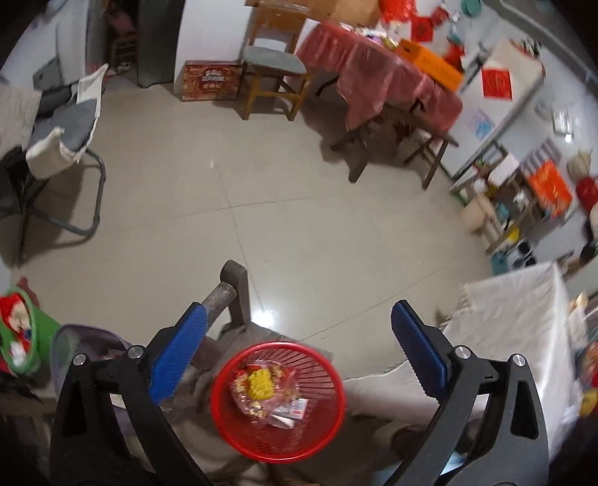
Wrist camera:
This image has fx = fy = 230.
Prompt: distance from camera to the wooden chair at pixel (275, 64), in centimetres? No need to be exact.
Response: 110 centimetres

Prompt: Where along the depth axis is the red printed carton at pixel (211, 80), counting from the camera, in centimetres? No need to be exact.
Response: 125 centimetres

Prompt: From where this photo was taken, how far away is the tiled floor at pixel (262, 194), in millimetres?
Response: 1081 millimetres

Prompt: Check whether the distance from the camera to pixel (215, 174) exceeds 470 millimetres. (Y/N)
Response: Y

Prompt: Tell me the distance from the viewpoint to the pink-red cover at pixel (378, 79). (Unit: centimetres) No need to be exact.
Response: 92 centimetres

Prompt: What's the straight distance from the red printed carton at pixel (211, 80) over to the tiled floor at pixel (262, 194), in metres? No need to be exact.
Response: 1.02 metres

